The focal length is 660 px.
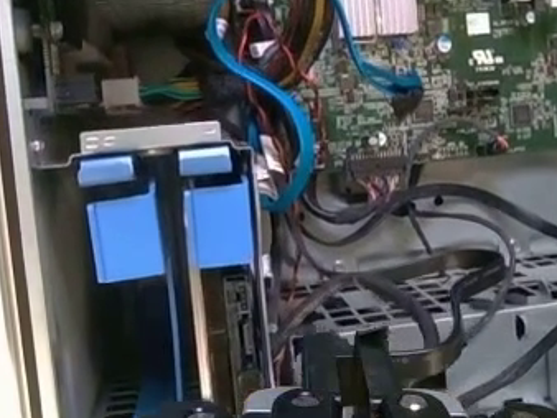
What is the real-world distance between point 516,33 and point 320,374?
0.291 m

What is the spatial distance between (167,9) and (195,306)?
129mm

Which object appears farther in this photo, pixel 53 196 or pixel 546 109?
pixel 546 109

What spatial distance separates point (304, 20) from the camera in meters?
0.282

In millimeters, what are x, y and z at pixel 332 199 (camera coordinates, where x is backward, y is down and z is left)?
(-361, -5, -30)

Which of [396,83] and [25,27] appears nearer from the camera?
[25,27]

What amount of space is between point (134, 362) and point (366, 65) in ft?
0.639

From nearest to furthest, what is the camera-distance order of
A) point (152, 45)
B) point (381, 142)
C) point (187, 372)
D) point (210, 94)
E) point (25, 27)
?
1. point (25, 27)
2. point (187, 372)
3. point (210, 94)
4. point (152, 45)
5. point (381, 142)

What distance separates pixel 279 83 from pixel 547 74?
17.1 centimetres

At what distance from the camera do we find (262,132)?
298 mm

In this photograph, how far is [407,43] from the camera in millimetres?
351

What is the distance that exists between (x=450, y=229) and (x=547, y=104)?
0.299 ft

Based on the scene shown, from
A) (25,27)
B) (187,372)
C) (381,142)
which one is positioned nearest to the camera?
(25,27)

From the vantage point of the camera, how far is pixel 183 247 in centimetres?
22.2

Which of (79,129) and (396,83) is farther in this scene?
(396,83)

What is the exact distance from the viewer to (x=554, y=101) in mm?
370

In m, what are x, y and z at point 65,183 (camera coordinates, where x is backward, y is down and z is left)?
(-0.224, -0.009, 0.073)

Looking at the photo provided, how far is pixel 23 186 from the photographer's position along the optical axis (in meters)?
0.195

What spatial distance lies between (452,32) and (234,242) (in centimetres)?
21.0

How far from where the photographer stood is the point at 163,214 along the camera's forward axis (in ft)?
0.710

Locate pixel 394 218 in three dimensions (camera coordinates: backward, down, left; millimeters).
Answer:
(-372, 5, -66)

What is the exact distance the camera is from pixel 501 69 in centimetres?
36.2

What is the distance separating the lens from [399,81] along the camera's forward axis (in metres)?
0.349
